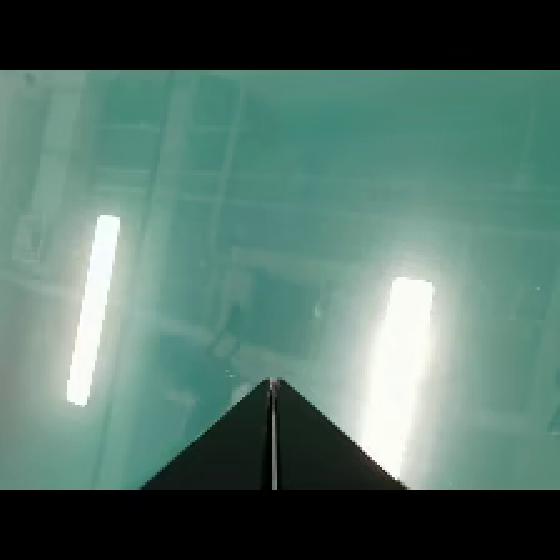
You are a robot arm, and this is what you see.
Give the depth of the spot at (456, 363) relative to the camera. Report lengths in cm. 35.8 centimetres
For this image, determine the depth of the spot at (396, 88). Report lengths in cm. 39.1 centimetres
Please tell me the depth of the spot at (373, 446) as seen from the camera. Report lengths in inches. 14.9 inches
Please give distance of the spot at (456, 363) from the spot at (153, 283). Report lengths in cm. 24.4 centimetres
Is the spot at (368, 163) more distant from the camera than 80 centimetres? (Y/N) N
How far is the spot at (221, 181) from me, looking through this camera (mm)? 456 millimetres
